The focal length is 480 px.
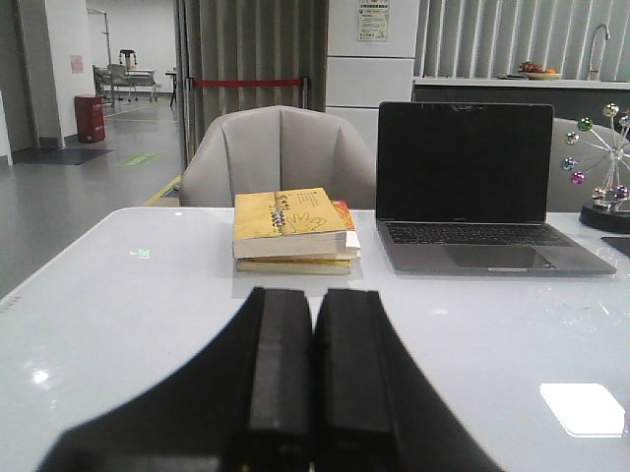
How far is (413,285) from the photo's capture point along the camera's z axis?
24.50 inches

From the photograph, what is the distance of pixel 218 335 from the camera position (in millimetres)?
95

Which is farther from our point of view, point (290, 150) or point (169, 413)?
point (290, 150)

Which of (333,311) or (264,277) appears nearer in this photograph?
(333,311)

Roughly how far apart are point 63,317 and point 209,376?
535 millimetres

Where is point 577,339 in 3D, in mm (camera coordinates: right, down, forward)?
(273, 131, 508)

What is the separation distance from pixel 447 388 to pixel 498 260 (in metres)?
0.311

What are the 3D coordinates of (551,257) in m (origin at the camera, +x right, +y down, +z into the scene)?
(0.340, 0.062, 0.701)

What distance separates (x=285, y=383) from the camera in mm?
82

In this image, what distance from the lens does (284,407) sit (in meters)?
0.075

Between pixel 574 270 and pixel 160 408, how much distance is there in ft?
2.298

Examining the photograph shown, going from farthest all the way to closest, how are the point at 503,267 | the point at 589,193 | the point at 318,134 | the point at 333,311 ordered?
the point at 318,134, the point at 589,193, the point at 503,267, the point at 333,311

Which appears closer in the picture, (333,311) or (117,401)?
(333,311)

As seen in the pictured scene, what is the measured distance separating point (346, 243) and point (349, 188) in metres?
0.511

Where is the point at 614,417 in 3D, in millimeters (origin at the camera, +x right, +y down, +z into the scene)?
(244, 166, 396)

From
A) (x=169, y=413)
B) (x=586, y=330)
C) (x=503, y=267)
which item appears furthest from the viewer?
(x=503, y=267)

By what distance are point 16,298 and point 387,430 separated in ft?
2.076

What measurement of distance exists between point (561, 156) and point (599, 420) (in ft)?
2.466

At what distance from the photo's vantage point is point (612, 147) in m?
0.913

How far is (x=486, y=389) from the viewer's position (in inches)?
16.83

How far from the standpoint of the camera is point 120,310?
1.821 feet

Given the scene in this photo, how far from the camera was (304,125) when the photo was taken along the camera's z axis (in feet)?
3.990

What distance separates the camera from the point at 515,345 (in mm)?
497
